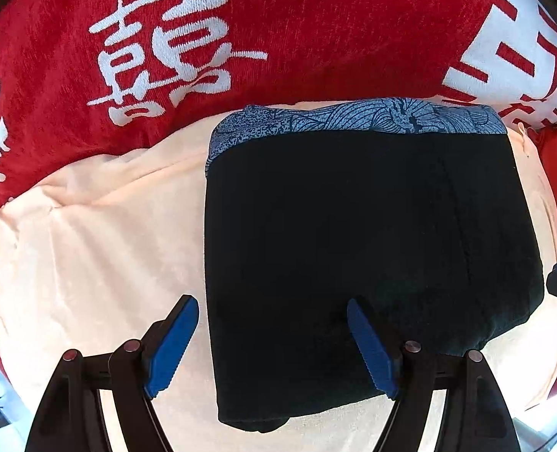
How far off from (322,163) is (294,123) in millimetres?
35

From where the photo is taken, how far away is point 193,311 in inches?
3.93

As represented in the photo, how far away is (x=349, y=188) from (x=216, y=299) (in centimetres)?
9.8

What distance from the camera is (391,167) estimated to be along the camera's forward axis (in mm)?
138

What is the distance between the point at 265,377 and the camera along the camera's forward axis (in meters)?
0.103

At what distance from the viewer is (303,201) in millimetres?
134

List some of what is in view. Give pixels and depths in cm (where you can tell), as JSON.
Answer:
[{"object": "pants", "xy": [366, 250], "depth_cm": 12.6}, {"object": "red blanket", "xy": [60, 70]}, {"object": "blue patterned band", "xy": [362, 122]}, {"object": "towel", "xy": [91, 261], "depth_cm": 21.2}]

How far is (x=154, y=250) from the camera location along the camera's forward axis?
0.214m

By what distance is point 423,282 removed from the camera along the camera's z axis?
0.119 m

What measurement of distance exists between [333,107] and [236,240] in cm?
11.3

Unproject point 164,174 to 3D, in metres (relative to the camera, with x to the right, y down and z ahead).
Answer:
(-0.120, -0.055, 0.228)

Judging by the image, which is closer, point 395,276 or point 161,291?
point 395,276

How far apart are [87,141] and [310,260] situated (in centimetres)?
28.7

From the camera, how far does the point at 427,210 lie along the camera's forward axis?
0.131 meters

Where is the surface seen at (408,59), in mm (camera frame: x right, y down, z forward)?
(123, -156, 155)

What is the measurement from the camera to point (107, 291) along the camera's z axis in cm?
20.6

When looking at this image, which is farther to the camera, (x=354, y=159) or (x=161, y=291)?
(x=161, y=291)
